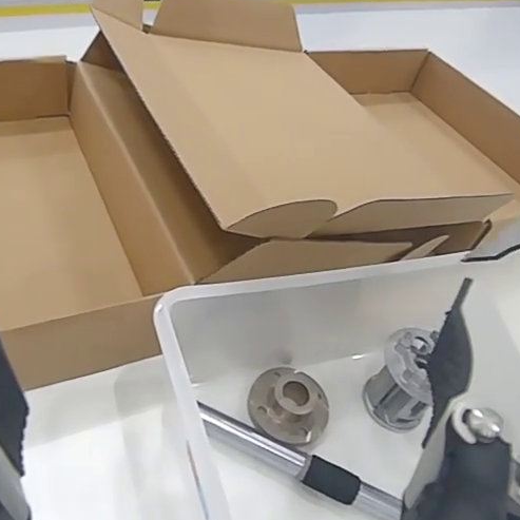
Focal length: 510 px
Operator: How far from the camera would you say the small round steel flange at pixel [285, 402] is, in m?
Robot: about 0.341 m
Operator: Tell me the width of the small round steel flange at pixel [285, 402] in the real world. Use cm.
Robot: about 5.6 cm
